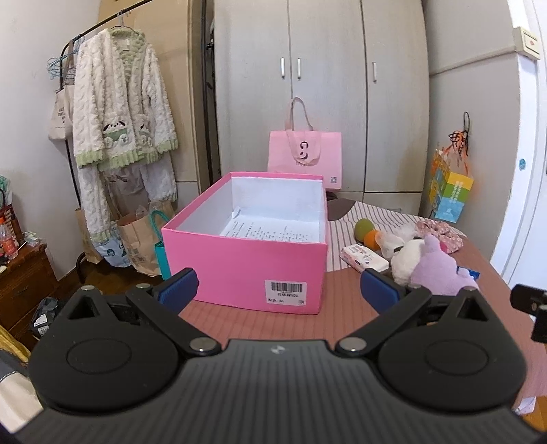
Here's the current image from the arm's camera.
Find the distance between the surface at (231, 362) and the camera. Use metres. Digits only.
0.052
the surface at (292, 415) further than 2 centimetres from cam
yes
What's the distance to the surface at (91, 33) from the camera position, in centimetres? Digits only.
79.8
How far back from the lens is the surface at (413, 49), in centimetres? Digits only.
92.4
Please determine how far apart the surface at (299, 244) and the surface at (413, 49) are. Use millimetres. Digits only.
1239
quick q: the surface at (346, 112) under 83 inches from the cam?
yes
